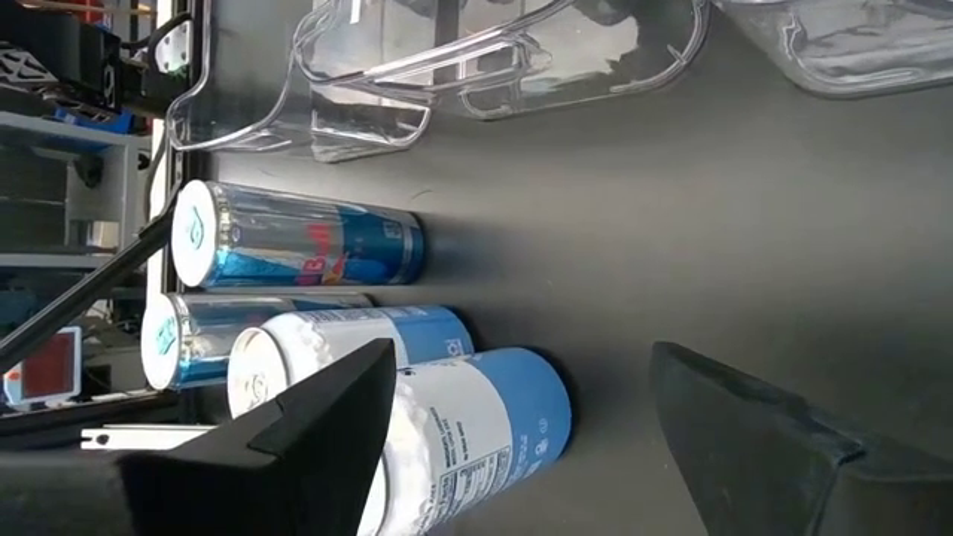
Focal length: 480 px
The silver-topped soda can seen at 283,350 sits 14.5 centimetres from the gripper's fingertips.
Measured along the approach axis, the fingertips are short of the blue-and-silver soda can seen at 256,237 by 13.1 centimetres.
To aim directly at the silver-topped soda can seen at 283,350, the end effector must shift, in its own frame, down.
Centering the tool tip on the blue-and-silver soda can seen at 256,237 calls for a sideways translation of 11.9 centimetres to the left.
